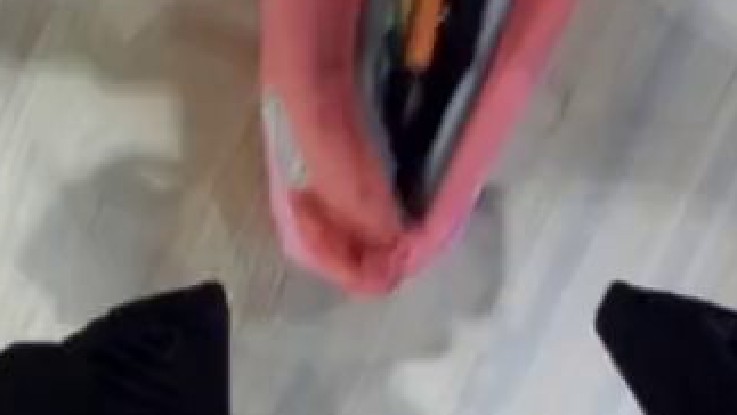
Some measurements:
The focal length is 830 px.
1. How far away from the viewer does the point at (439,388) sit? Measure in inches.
14.8 in
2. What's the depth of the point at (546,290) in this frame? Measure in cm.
38.3 cm
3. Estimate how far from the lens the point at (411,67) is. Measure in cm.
31.1 cm
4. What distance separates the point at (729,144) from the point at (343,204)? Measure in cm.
20.1 cm
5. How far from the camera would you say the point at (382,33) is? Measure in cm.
29.6 cm
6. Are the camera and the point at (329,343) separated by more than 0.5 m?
no
